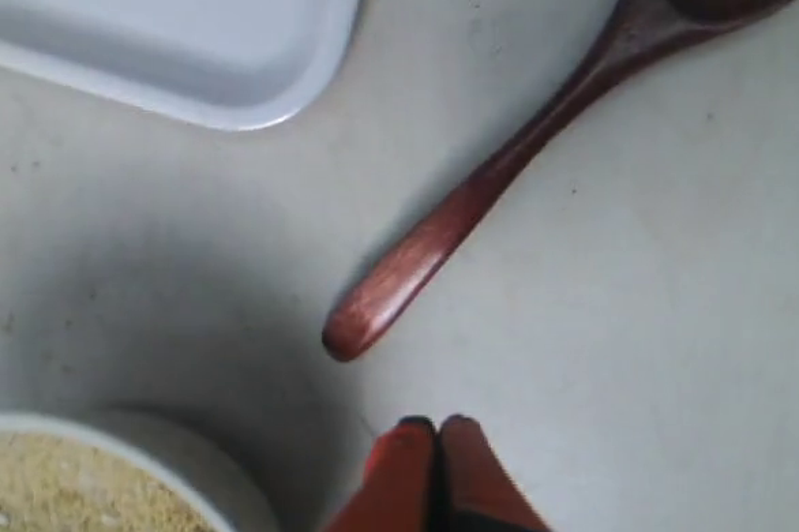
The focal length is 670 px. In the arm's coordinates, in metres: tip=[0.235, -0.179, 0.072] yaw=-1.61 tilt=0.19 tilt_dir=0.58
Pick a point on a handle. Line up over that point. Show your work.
Handle: pixel (646, 30)
Spot straight below the gripper: (469, 344)
Offset right in the image ≈ 0.043 m
Offset up in the image ≈ 0.084 m
Image right, in the arm's axes = (cos(yaw), sin(yaw)) = (cos(-1.61), sin(-1.61)) = (-0.039, -0.999)
Image up, in the arm's axes = (-sin(yaw), cos(yaw)) = (0.999, -0.039)
Move = offset right × image right + offset up × image up = 0.043 × (-0.039, -0.999) + 0.084 × (0.999, -0.039) = (0.082, -0.046) m
Goal = tip + move = (0.235, -0.179) + (0.082, -0.046) = (0.317, -0.225) m
Length of the move = √(0.082² + (-0.046)²) = 0.094 m
Lined up before moving (within 0.02 m)? 0.094 ≥ 0.02, so no
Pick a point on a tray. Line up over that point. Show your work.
Tray: pixel (216, 57)
Spot straight below the gripper: (469, 344)
Offset right in the image ≈ -0.071 m
Offset up in the image ≈ 0.079 m
Image right, in the arm's axes = (cos(yaw), sin(yaw)) = (cos(-1.61), sin(-1.61)) = (-0.039, -0.999)
Image up, in the arm's axes = (-sin(yaw), cos(yaw)) = (0.999, -0.039)
Move = offset right × image right + offset up × image up = -0.071 × (-0.039, -0.999) + 0.079 × (0.999, -0.039) = (0.082, 0.068) m
Goal = tip + move = (0.235, -0.179) + (0.082, 0.068) = (0.317, -0.111) m
Length of the move = √(0.082² + 0.068²) = 0.107 m
Lined up before moving (within 0.02 m)? 0.107 ≥ 0.02, so no
